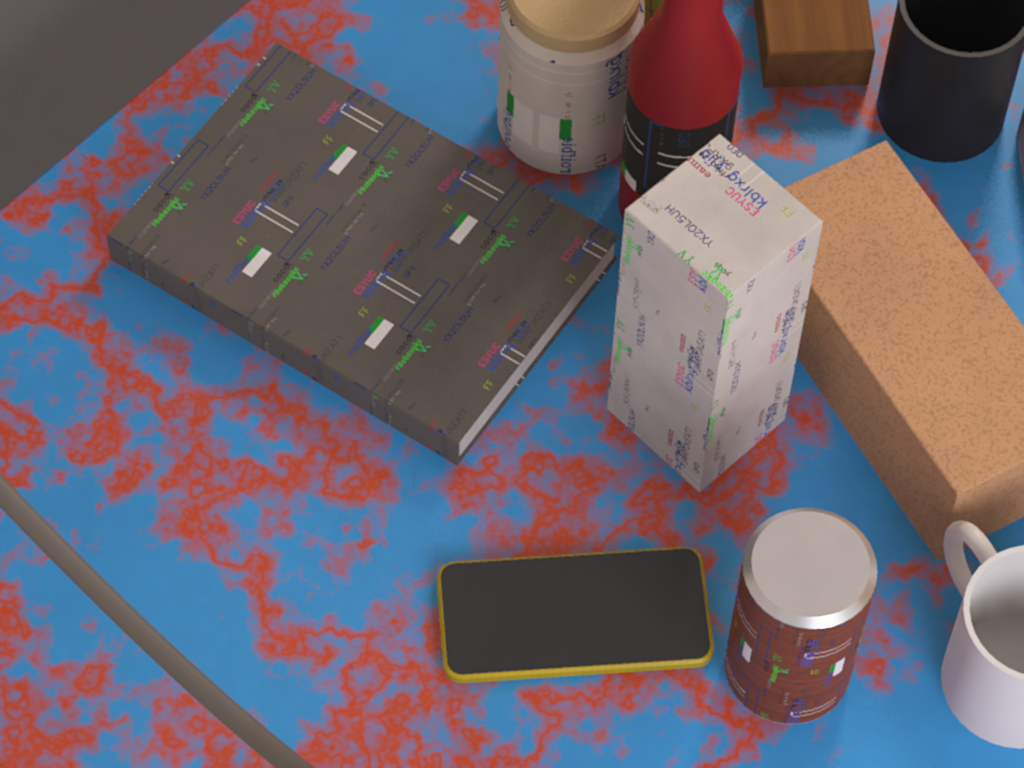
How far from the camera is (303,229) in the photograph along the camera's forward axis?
5.590 ft

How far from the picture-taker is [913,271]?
1636 mm

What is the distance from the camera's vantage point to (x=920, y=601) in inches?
63.85

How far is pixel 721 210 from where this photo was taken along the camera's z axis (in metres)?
1.506

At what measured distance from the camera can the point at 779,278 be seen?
59.63 inches

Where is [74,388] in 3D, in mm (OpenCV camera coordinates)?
(-240, 2, 1678)

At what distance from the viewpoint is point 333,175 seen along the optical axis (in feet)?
5.651

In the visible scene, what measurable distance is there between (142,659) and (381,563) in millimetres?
136

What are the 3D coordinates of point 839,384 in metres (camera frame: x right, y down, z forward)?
(0.177, 0.000, 1.654)

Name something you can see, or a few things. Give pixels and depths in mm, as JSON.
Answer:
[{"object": "mug", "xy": [1000, 631], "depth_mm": 1609}, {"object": "phone", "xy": [574, 614], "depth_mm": 1605}]

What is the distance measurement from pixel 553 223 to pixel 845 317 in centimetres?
18.5

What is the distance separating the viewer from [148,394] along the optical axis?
5.501ft

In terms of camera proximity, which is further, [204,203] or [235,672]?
[204,203]

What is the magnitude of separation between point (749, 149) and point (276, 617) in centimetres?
39.8

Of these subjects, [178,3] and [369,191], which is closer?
[369,191]

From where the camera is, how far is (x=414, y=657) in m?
1.600

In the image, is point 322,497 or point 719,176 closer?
point 719,176

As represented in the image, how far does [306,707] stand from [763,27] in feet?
1.607
